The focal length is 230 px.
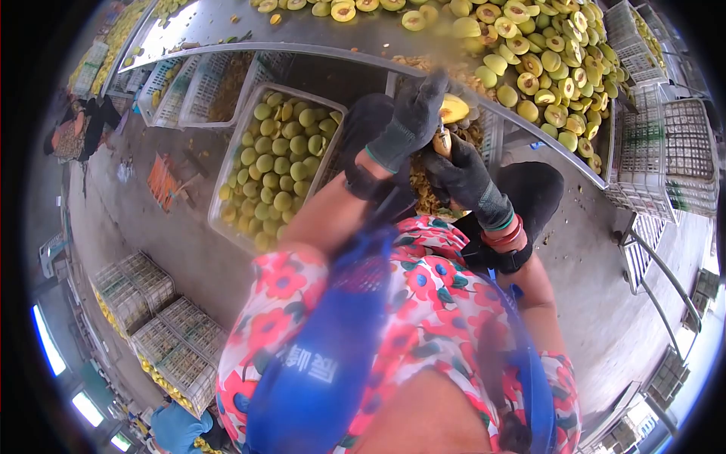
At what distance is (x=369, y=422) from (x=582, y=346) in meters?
1.575

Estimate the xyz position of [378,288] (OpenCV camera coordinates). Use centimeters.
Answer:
(-0.4, 5.7, 23.0)

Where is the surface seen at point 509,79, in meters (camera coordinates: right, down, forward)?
(0.308, -0.370, 0.413)

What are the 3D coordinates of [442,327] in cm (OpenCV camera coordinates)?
(6.2, 10.0, 22.5)

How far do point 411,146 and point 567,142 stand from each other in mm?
465

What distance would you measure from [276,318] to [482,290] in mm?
241

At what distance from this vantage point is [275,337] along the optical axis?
0.162 m

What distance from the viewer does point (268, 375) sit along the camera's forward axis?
0.131 metres

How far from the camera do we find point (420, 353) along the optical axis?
183 millimetres

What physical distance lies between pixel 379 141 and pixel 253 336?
0.804 ft

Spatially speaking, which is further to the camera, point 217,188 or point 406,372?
point 217,188

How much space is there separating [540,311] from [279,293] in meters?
0.354

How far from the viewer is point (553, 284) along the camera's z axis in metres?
0.924

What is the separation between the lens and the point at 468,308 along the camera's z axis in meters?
0.250

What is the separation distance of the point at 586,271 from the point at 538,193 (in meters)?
0.915

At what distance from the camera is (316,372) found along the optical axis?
14.0 cm

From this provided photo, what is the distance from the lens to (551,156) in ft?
2.605

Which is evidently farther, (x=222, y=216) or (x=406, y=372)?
(x=222, y=216)

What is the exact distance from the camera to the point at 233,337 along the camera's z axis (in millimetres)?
159

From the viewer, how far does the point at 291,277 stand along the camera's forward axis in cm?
23.5
